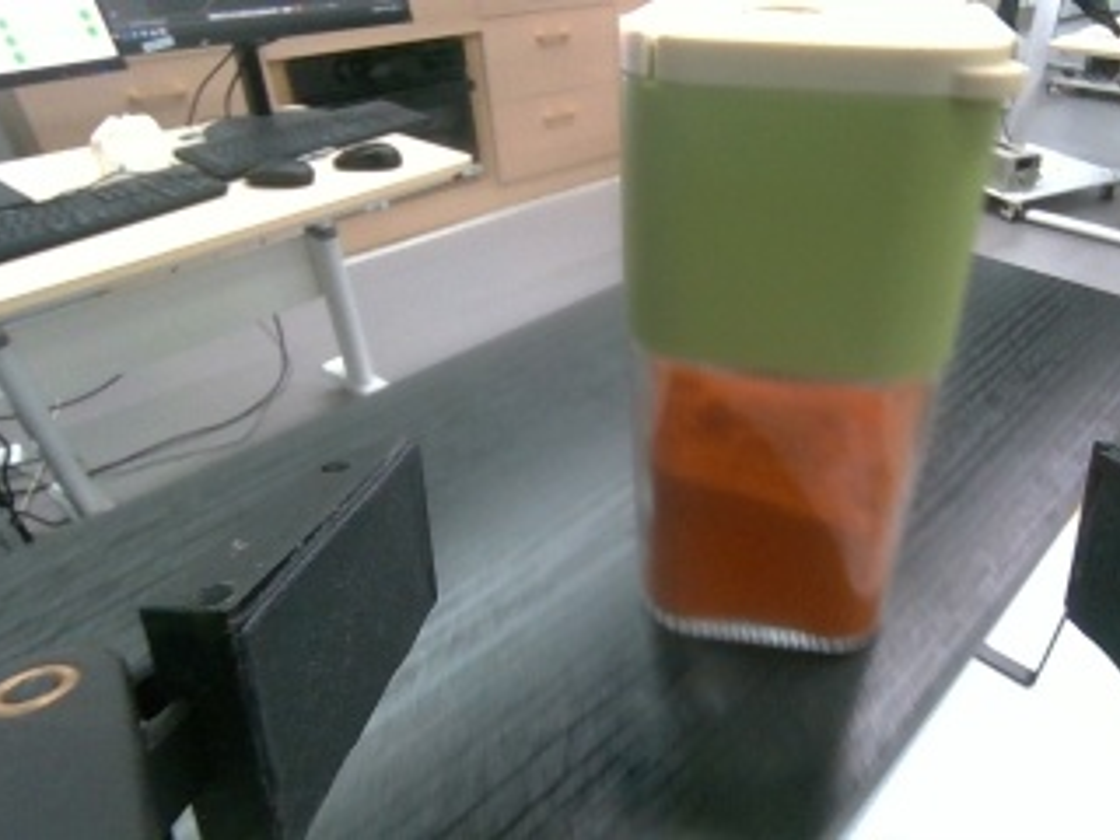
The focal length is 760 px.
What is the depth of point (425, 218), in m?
2.626
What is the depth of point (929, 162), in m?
0.110
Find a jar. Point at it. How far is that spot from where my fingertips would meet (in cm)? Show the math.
Where the fingertips would meet: at (737, 471), depth ≈ 11.4 cm
Jar: at (806, 316), depth ≈ 12.4 cm
Ahead = object depth - fingertip depth = 12.4 - 11.4 = 1.0 cm
Right of the fingertips ≈ 1.2 cm
Down from the fingertips ≈ -2.4 cm
Distance = sqrt(ahead^2 + right^2 + down^2) = sqrt(1.0^2 + 1.2^2 + (-2.4)^2) = 2.9 cm
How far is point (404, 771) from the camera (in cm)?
14.8
